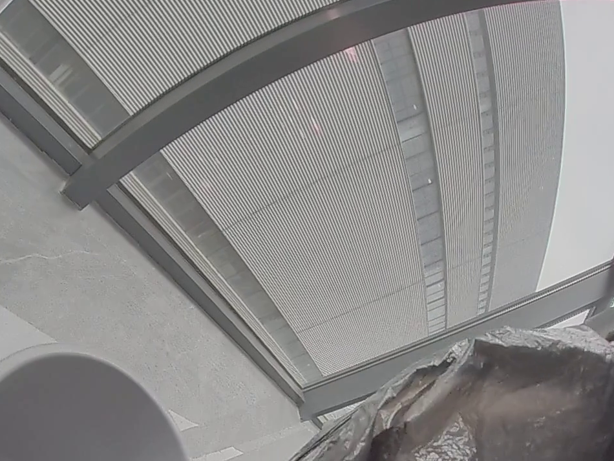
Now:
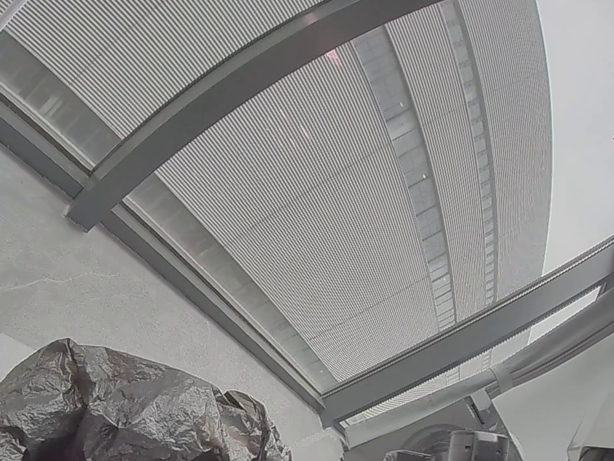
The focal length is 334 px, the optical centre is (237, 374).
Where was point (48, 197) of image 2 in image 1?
[45, 173]
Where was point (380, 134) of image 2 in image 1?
[389, 135]
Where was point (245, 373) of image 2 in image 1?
[227, 361]
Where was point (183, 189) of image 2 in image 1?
[187, 170]
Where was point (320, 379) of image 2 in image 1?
[305, 372]
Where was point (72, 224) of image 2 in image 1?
[66, 201]
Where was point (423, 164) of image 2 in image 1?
[429, 170]
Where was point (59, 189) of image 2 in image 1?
[57, 165]
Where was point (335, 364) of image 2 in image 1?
[322, 358]
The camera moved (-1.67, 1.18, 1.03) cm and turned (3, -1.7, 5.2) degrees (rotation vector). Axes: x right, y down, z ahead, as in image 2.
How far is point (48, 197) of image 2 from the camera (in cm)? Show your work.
Match in image 1: (45, 173)
Lens distortion: too large to triangulate
Estimated depth ~ 56.8 cm
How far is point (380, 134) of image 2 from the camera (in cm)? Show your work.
Match in image 1: (389, 135)
Lens distortion: too large to triangulate
Estimated depth ~ 66.7 cm
